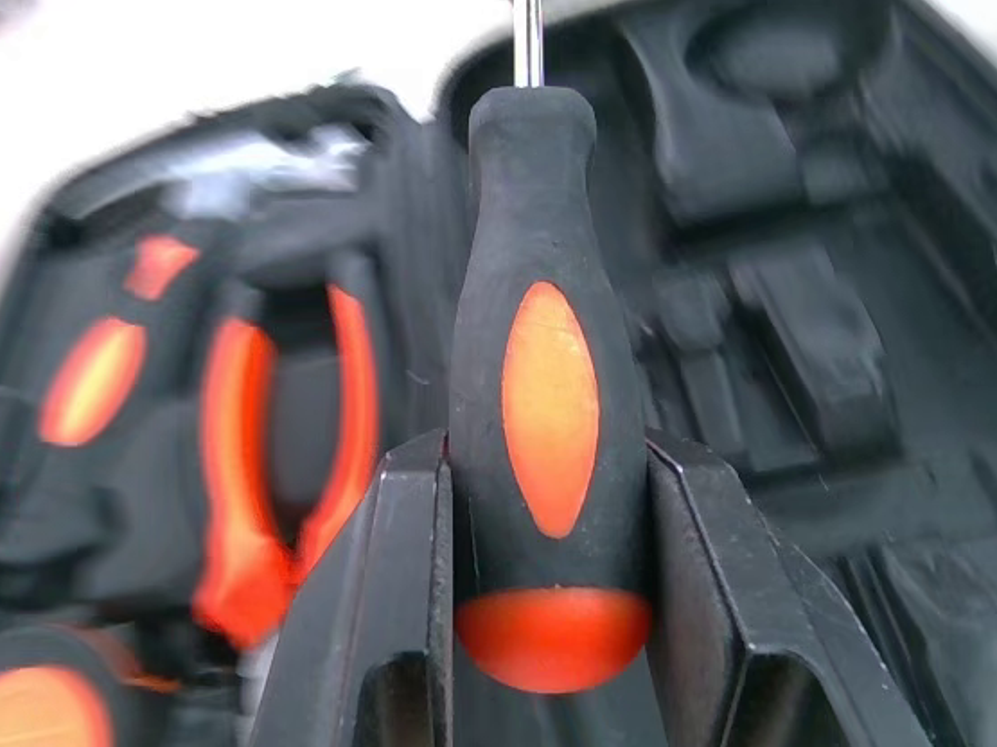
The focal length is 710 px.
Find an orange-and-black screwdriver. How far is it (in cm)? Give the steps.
Pixel: (547, 352)
Edges: (454, 339), (626, 335)
Span in the image = √((626 - 454)² + (339 - 335)²) = 172 px
Actual span ≈ 2.1 cm
Depth = focal length × actual span / span in the image = 710 × 2.1 / 172 = 8.7 cm
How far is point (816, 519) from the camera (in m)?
0.15
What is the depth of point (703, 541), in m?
0.07
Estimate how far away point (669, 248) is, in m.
0.19
